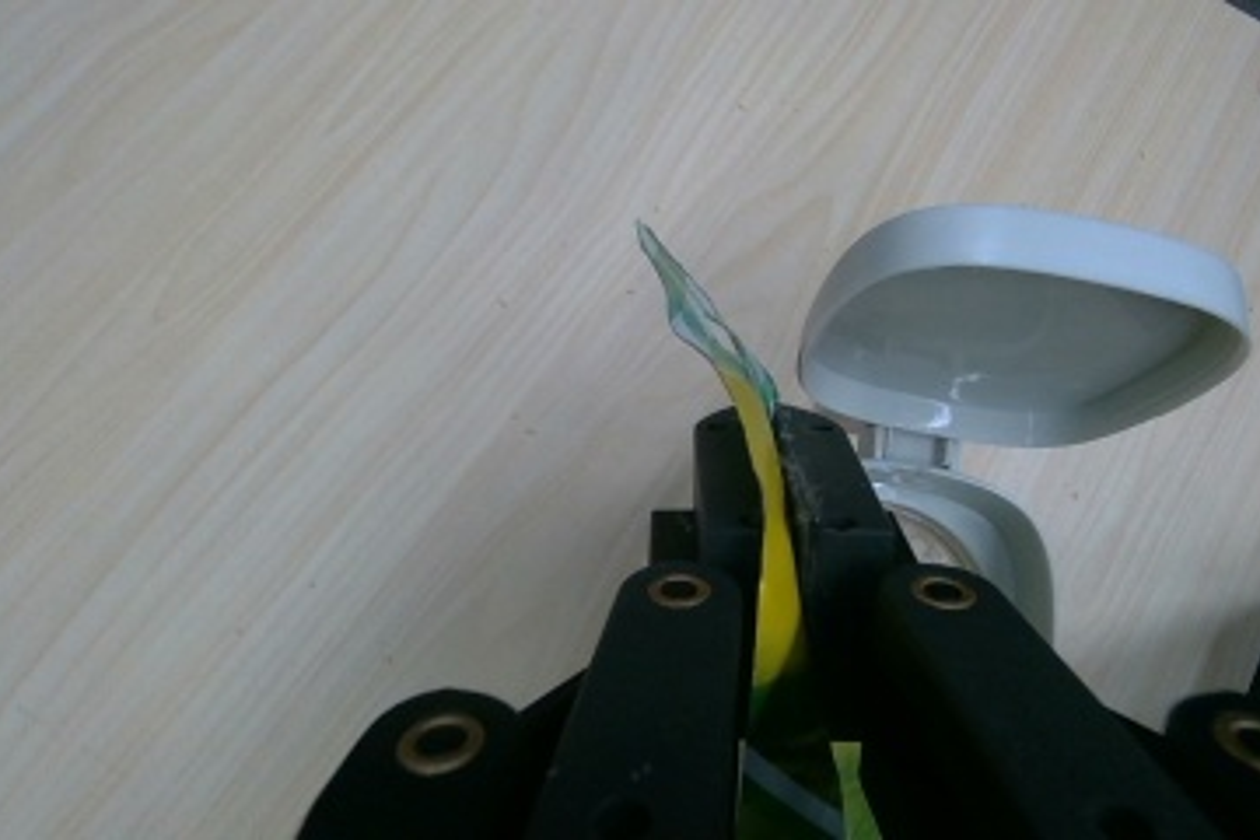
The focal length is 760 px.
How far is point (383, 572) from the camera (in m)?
0.266
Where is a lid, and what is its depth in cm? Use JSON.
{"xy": [1020, 327], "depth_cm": 14.6}
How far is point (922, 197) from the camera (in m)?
0.324
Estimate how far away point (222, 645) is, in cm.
25.5
